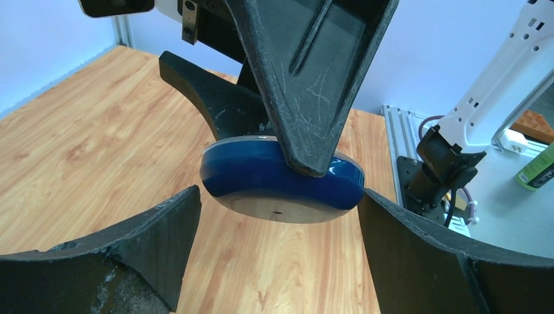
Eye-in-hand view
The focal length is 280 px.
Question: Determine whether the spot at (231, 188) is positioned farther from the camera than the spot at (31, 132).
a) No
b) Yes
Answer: a

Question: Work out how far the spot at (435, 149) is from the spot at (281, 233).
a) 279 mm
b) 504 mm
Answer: a

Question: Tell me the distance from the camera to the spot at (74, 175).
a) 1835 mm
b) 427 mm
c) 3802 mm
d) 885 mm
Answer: b

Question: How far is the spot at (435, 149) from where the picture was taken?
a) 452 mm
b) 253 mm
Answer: a

